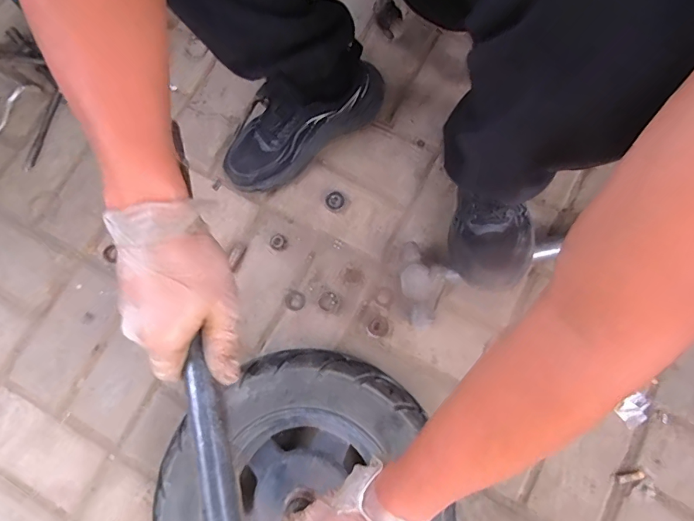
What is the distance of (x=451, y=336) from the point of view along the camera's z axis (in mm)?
625

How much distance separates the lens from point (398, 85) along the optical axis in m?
0.707

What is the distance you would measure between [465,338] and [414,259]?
135mm

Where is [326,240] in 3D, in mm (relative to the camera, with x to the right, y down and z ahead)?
(-31, -30, 659)

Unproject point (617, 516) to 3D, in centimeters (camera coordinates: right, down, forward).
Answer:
(34.4, 32.6, 56.6)

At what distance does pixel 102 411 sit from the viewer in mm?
611

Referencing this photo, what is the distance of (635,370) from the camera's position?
0.238 m

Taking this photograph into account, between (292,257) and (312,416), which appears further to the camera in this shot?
(292,257)

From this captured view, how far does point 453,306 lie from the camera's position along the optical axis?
0.634 metres

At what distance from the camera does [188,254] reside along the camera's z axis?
28.0 centimetres

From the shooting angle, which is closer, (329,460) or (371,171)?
(329,460)

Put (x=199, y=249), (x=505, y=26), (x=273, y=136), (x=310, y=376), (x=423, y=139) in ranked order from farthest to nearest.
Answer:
(x=423, y=139) > (x=273, y=136) > (x=310, y=376) > (x=199, y=249) > (x=505, y=26)

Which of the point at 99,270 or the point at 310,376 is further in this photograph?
the point at 99,270

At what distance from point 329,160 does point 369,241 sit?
145 millimetres

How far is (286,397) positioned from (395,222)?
0.293m

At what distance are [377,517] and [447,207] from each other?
42.4cm

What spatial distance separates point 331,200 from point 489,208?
0.228 m

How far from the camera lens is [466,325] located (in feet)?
2.059

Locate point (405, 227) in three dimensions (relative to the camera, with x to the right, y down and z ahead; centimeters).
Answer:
(8.6, -4.9, 65.6)

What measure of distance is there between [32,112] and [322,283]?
1.767 feet

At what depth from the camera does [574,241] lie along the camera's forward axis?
250 mm

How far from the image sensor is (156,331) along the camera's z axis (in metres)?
0.280

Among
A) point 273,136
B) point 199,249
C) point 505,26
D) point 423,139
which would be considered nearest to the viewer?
point 505,26
